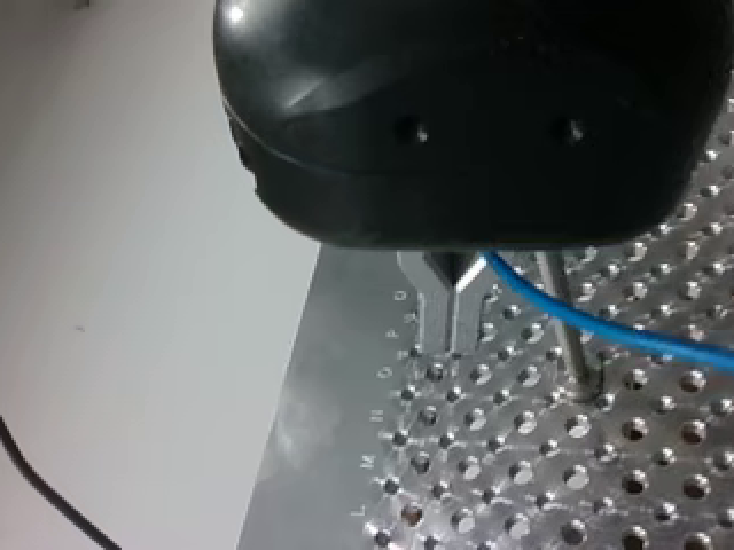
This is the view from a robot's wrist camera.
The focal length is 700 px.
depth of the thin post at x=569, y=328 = 24.3 cm.
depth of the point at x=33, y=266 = 148.2 cm.
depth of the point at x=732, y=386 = 25.0 cm.
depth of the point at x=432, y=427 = 28.3 cm.
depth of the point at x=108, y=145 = 166.5 cm.
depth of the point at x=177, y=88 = 170.7 cm.
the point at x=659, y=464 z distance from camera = 24.8 cm.
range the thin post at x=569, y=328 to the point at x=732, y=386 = 6.6 cm.
